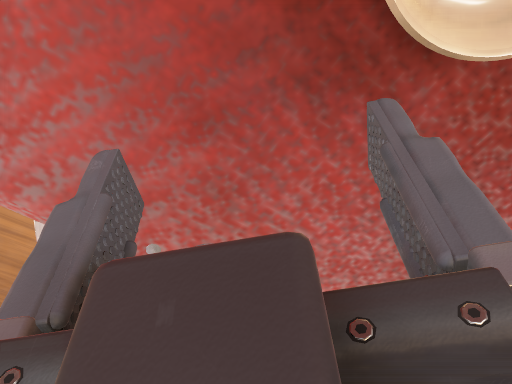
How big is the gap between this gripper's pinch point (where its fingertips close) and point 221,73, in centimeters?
4.0

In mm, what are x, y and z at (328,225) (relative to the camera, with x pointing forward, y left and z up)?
(227, -40, -18)

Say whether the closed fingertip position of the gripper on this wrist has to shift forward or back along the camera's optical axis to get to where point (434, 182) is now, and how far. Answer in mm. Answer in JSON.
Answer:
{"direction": "back", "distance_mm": 53}

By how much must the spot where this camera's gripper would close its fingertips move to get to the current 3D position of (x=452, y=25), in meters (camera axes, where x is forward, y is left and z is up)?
(-0.016, -0.071, 0.044)

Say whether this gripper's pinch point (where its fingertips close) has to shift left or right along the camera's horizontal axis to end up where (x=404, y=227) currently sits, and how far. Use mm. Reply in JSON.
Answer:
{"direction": "right", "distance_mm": 48}

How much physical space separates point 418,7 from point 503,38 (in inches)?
1.21

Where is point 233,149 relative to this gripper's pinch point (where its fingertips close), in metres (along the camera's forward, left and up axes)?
(0.037, 0.007, 0.006)

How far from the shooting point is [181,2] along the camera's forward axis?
0.15 m

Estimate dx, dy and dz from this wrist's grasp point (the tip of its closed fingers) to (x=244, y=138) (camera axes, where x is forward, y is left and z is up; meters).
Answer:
(0.034, 0.002, 0.011)

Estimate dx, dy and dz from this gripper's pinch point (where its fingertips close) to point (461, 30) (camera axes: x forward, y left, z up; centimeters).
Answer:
(-1.6, -7.4, 4.2)

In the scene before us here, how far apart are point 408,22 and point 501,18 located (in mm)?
42

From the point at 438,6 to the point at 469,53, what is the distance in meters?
0.02

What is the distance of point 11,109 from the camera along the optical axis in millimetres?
178

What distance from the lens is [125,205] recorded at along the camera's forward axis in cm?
14.8

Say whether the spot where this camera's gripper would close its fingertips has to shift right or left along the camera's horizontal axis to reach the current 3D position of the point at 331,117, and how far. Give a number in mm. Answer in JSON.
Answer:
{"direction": "right", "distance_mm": 38}

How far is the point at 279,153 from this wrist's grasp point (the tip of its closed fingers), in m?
0.04

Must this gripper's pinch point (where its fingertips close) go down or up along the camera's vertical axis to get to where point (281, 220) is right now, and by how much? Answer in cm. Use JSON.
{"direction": "down", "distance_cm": 2.9}

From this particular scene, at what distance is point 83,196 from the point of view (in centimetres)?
13.0

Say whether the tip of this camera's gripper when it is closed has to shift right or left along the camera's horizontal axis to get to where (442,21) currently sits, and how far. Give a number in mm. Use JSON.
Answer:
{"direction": "right", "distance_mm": 68}

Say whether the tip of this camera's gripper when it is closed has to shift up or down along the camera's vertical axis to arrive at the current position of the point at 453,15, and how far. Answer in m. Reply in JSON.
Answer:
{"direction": "up", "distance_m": 0.049}
